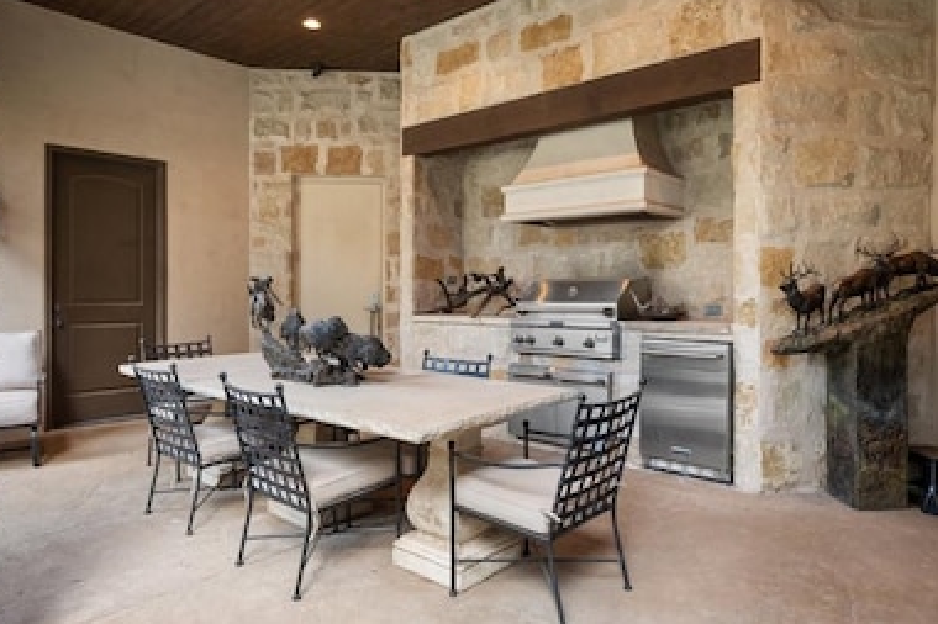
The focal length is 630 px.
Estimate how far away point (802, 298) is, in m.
3.258
